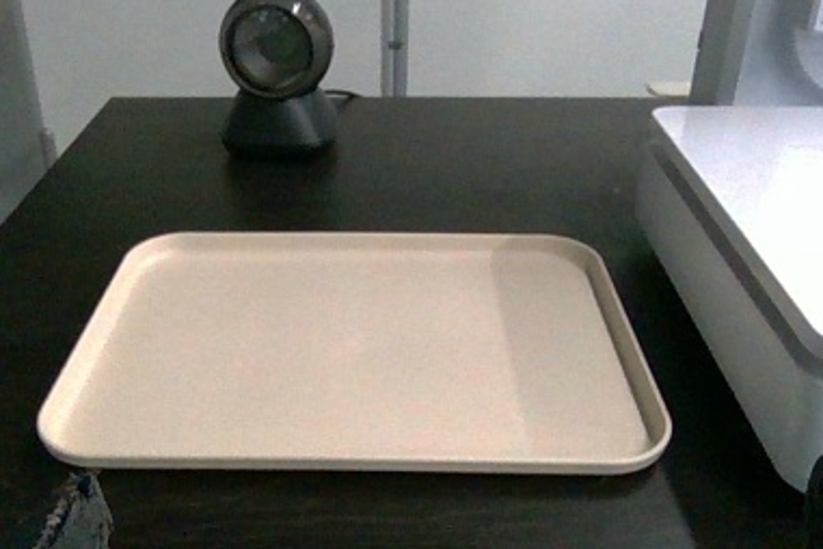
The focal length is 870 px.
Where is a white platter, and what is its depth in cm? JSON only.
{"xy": [232, 349], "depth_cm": 48.9}
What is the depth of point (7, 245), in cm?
60.2
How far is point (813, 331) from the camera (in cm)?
34.5
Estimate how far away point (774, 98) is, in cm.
64.6
